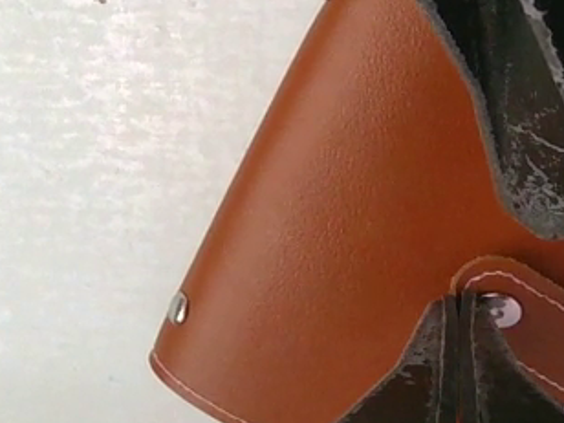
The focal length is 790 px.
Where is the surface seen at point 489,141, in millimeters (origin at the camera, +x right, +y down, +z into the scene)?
(32, -11, 118)

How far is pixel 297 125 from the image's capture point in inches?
5.91

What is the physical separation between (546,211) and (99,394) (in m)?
0.122

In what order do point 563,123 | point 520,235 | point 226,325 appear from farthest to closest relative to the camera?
point 226,325
point 520,235
point 563,123

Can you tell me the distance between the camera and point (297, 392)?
16.4 cm

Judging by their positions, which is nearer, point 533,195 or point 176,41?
point 533,195

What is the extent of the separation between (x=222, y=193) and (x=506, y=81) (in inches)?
3.16

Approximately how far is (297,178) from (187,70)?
1.32 inches

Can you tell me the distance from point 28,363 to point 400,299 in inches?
3.65

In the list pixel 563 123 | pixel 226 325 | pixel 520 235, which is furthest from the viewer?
pixel 226 325

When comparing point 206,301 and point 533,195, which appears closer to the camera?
point 533,195

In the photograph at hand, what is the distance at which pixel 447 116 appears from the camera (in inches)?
5.54

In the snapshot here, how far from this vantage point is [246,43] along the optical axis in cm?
16.1

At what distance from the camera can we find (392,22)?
0.139 metres

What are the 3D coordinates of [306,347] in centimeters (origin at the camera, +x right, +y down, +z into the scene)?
(0.5, 2.7, 16.0)

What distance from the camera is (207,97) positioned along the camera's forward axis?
6.56 inches

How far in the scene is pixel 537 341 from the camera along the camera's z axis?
0.146 meters

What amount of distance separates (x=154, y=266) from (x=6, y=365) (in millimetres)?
46

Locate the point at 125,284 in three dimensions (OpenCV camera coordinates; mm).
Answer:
(-33, 16, 185)

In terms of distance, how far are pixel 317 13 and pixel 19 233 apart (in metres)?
0.083

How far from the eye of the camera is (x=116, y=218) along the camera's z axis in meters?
0.180

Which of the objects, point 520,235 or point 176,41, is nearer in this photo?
point 520,235

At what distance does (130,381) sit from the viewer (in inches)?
7.60
